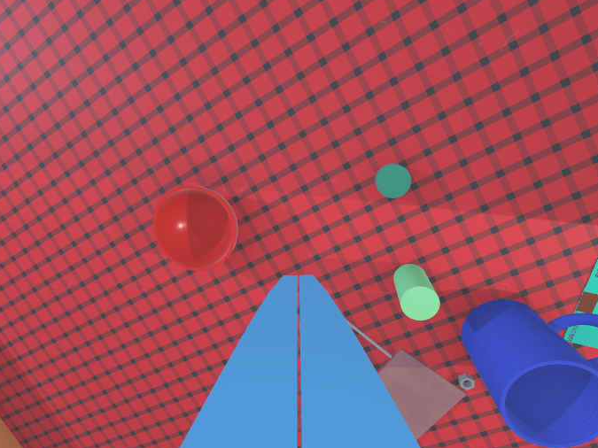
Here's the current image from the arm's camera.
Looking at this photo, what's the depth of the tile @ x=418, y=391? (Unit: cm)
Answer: 33.7 cm.
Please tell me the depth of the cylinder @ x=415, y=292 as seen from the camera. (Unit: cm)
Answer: 26.1 cm.
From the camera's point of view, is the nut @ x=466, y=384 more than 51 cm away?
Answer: No.
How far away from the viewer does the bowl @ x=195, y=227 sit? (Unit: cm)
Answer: 33.3 cm.
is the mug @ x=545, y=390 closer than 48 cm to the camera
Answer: Yes.
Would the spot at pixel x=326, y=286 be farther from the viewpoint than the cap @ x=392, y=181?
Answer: Yes.
